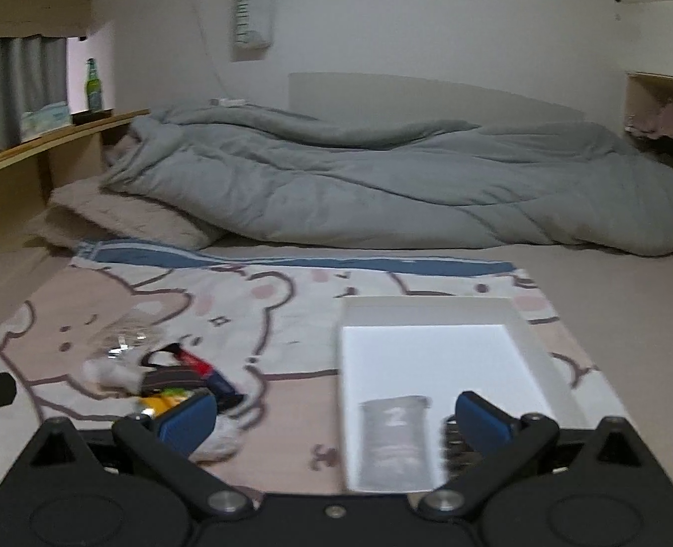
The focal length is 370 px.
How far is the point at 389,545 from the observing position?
0.141 ft

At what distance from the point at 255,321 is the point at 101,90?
4.466 feet

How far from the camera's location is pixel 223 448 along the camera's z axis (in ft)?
1.114

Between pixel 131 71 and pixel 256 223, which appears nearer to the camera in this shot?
pixel 256 223

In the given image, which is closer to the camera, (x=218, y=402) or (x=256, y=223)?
(x=218, y=402)

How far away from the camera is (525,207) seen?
0.850 m

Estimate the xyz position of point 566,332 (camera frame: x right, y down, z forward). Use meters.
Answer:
(0.371, 0.088, 0.509)

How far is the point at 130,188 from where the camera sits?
0.748 metres

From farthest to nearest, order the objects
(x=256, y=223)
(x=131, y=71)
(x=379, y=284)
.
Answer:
(x=131, y=71) → (x=256, y=223) → (x=379, y=284)

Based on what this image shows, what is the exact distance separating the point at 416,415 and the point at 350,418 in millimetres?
75

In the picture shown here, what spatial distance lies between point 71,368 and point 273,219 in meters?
0.543

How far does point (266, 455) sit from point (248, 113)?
968 mm

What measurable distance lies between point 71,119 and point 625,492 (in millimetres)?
1400

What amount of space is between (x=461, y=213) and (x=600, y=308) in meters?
0.397

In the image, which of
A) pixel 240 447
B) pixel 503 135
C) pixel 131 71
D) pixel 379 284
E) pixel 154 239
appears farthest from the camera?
pixel 131 71

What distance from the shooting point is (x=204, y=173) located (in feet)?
2.677

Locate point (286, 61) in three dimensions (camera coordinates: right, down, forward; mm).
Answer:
(-180, -775, 1184)

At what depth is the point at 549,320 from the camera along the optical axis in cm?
54.3

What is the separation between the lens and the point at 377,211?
2.786 feet

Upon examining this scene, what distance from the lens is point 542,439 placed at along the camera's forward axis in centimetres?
7.0

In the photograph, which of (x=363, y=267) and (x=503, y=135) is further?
(x=503, y=135)

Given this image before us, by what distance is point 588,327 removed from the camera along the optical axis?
56.5 cm

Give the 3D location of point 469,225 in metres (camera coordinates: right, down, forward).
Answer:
(0.319, -0.119, 0.852)
